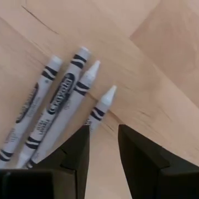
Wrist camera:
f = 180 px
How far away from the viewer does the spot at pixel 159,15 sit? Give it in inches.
5.0 inches

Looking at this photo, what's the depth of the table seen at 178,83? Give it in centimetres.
13.7 centimetres

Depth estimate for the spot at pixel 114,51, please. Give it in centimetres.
12.4 centimetres

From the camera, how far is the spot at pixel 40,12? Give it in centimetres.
11.2 centimetres

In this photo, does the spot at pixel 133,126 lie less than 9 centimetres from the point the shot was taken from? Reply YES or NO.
NO

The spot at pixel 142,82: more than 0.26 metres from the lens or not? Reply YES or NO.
NO

